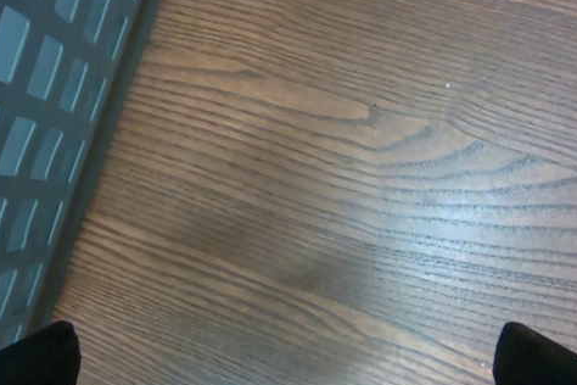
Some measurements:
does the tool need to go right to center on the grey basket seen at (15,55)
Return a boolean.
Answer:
false
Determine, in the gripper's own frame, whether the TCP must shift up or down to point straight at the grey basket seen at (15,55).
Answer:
up
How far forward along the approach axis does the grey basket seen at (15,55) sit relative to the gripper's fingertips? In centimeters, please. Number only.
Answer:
9.1
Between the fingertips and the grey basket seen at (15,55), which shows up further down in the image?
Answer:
the fingertips
